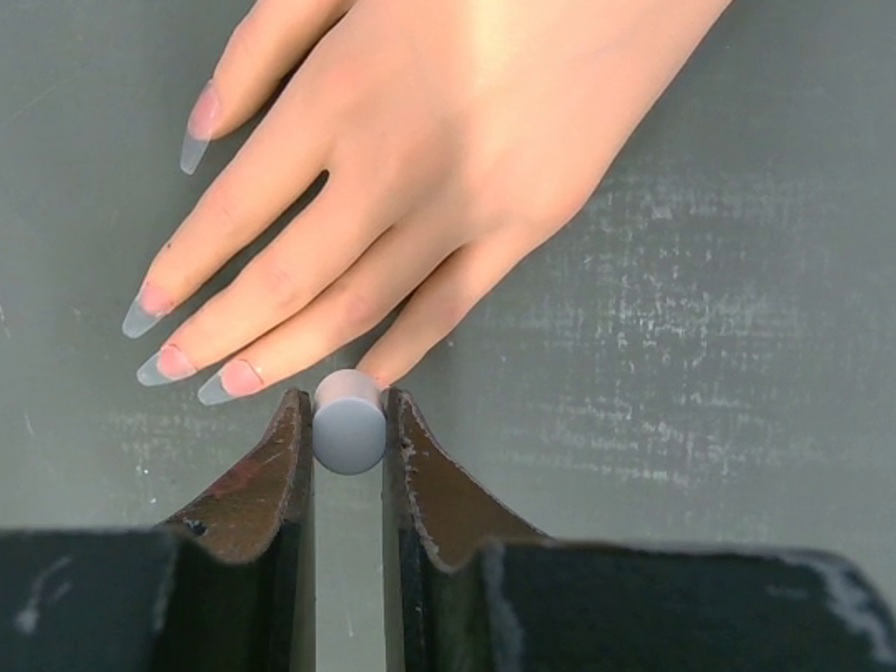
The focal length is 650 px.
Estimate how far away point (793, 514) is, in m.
0.17
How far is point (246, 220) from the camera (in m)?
0.16
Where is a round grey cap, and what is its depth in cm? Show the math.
Position in the image: (349, 420)
Endpoints: (311, 422), (386, 422)
Apparent size = 386 - 311 = 75 px
True size ≈ 1.4 cm
Distance = focal length · true size / apparent size = 650 · 1.4 / 75 = 12.1 cm
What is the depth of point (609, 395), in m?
0.17
